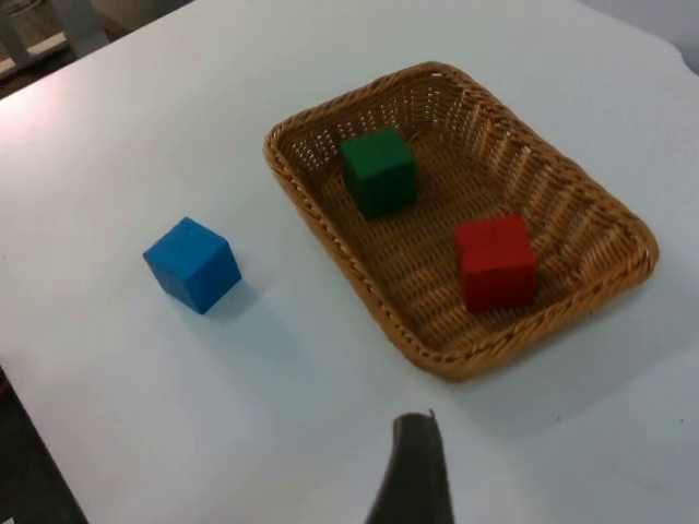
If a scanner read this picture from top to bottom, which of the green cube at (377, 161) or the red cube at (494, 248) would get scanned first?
the green cube
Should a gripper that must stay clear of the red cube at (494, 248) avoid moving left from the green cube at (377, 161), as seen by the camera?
no
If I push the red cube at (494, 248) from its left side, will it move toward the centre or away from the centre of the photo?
away from the centre
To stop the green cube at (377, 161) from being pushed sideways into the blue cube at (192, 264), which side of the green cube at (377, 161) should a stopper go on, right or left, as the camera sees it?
left
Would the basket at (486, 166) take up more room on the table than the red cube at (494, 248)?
yes
